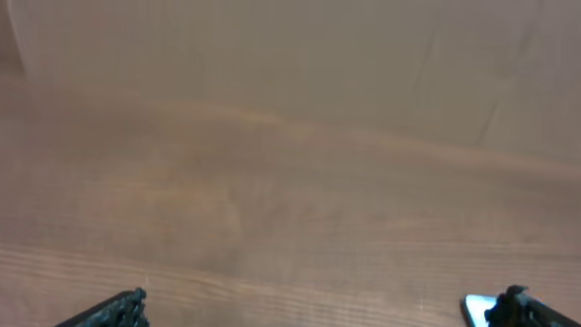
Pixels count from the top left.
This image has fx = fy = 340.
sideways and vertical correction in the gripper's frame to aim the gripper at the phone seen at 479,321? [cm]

right: 14.8cm / down: 16.0cm

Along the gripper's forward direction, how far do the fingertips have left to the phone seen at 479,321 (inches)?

5.7in

